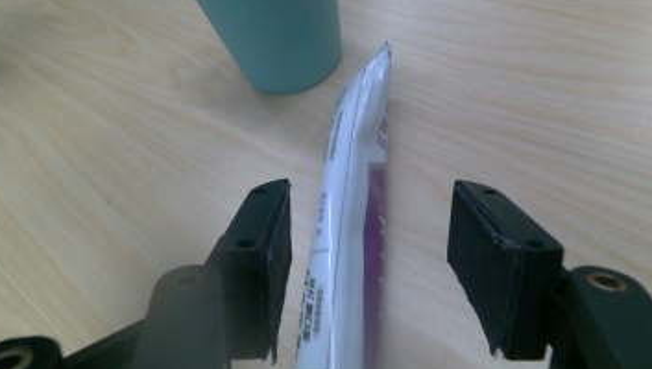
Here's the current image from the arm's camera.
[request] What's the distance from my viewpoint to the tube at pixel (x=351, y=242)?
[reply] 6.2 in
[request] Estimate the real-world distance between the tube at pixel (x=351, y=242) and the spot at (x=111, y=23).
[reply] 13.0 in
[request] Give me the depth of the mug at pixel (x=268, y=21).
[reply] 8.1 in
